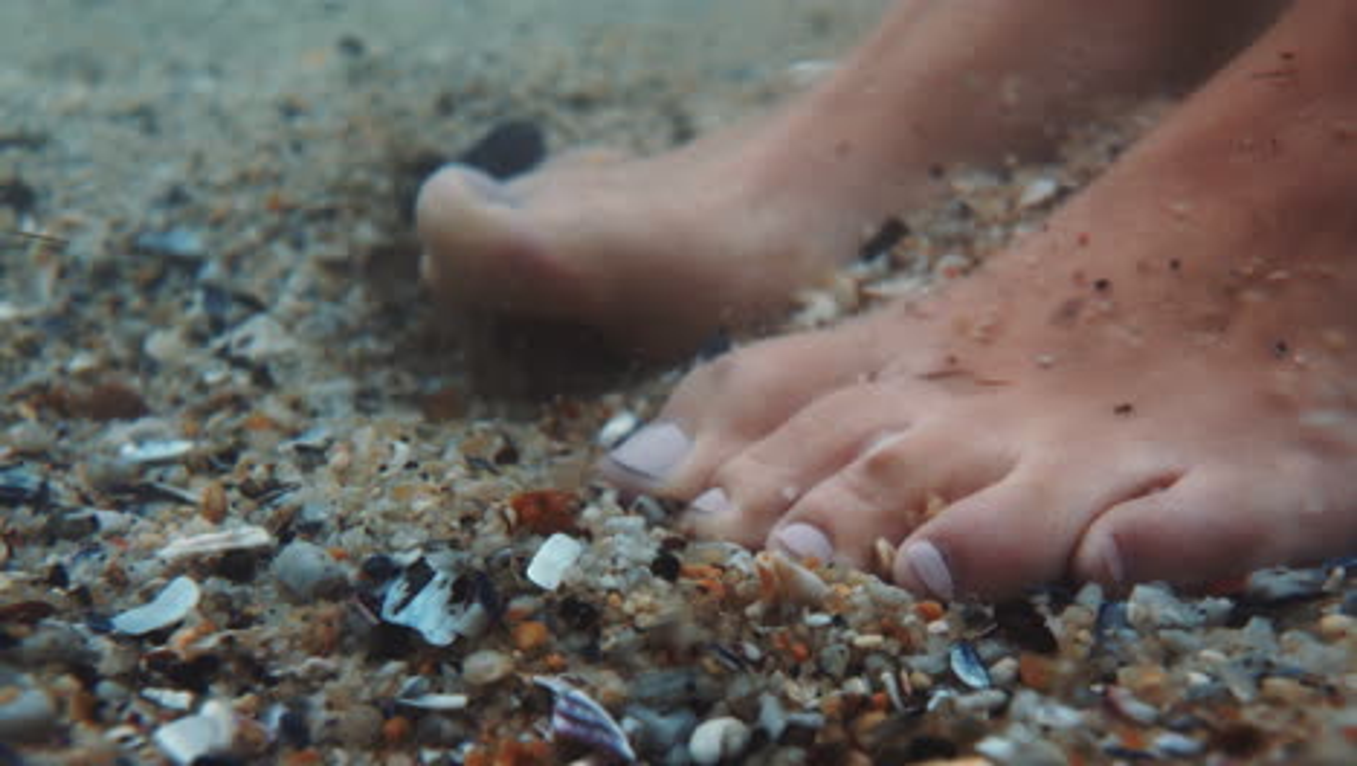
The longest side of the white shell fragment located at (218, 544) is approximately 19 mm.
